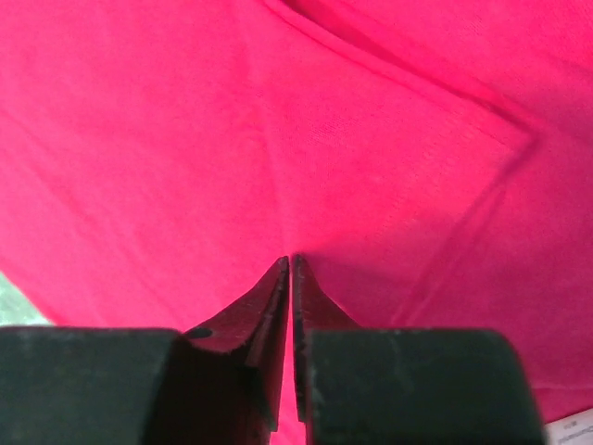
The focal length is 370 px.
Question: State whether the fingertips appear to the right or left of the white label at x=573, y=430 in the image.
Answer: left

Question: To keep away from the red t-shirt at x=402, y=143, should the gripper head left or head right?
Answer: left

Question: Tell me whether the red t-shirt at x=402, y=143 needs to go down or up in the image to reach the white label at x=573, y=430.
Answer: down

